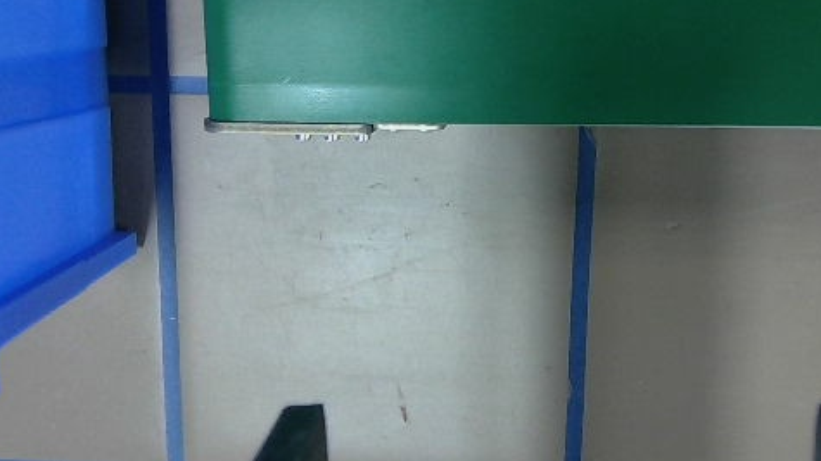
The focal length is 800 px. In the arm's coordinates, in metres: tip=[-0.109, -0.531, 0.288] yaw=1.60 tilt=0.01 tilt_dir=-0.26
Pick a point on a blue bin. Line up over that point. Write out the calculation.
Blue bin: pixel (40, 240)
Where the gripper would land: (542, 171)
Offset right in the picture ≈ -0.242 m
Offset up in the picture ≈ -0.017 m
Picture right, in the arm's axes = (cos(yaw), sin(yaw)) = (cos(1.60), sin(1.60)) = (-0.029, 1.000)
Picture up, in the arm's axes = (-sin(yaw), cos(yaw)) = (-1.000, -0.029)
Move = offset right × picture right + offset up × picture up = -0.242 × (-0.029, 1.000) + (-0.017) × (-1.000, -0.029) = (0.024, -0.242) m
New position = tip + move = (-0.109, -0.531) + (0.024, -0.242) = (-0.085, -0.773) m
Length of the move = √(0.024² + (-0.242)²) = 0.243 m
Lined up already (within 0.02 m)? 0.243 ≥ 0.02, so no
